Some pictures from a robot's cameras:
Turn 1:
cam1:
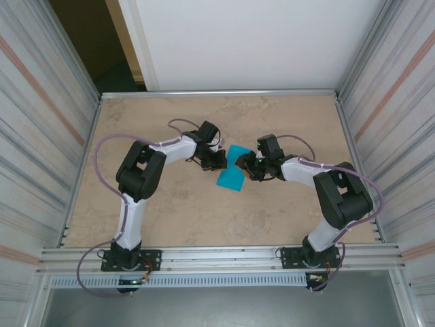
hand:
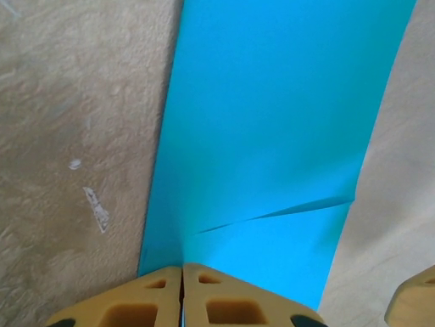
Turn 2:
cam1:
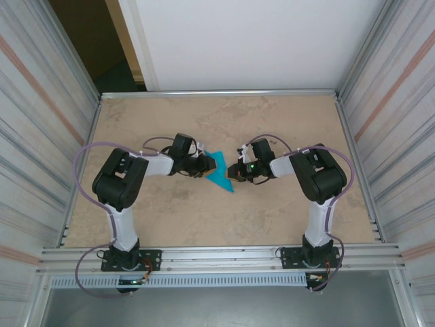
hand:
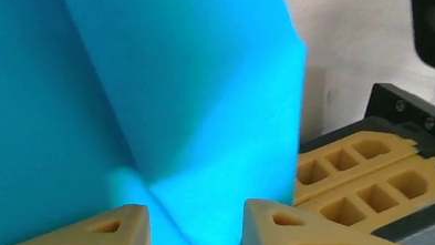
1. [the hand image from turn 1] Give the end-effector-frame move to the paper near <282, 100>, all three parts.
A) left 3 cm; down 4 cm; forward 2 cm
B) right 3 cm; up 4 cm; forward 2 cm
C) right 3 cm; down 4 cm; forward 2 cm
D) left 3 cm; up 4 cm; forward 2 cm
B)
